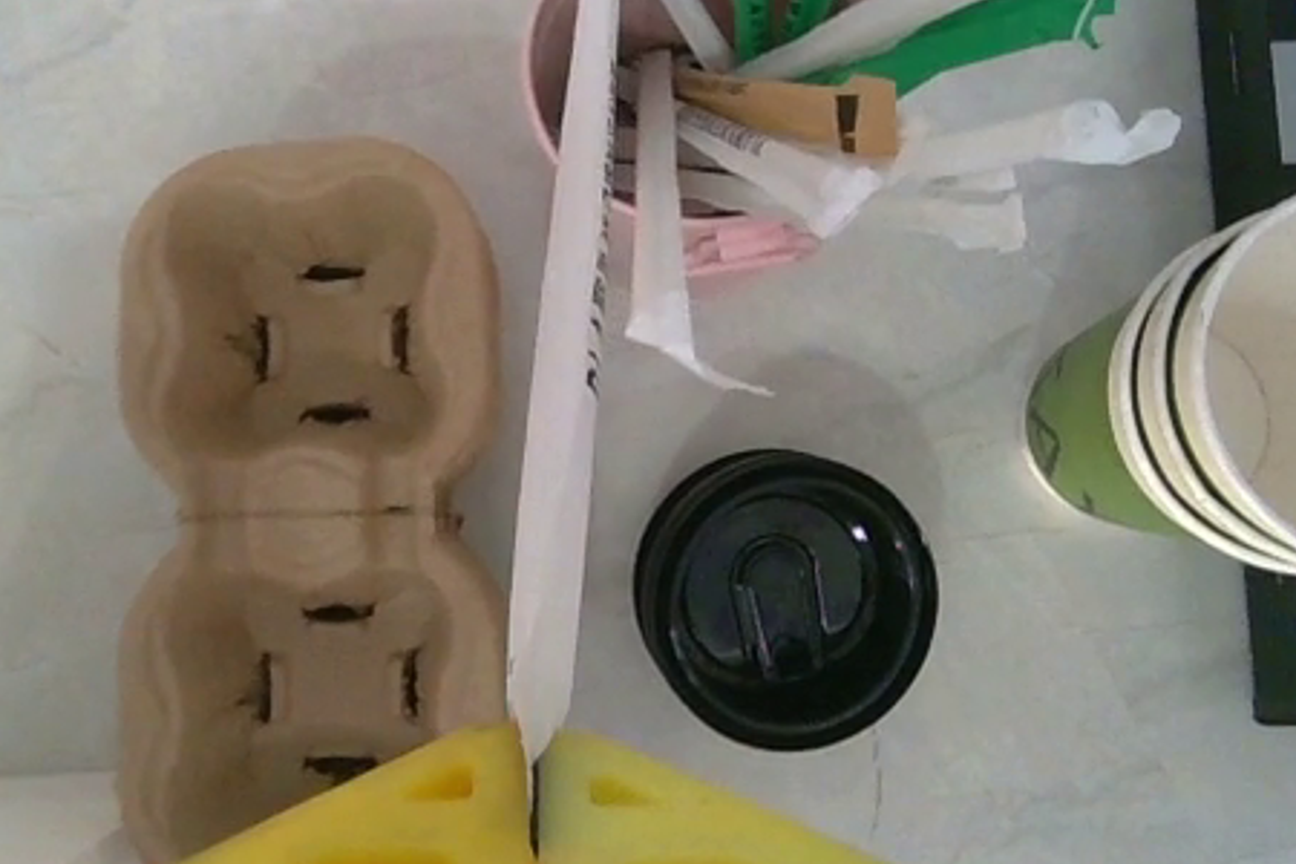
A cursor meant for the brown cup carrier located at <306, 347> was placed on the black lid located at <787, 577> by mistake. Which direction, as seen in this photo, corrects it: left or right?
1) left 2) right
1)
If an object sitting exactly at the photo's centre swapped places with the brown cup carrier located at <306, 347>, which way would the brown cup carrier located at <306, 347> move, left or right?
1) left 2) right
2)
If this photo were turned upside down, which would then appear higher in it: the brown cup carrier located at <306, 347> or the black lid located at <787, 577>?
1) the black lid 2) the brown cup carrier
1)
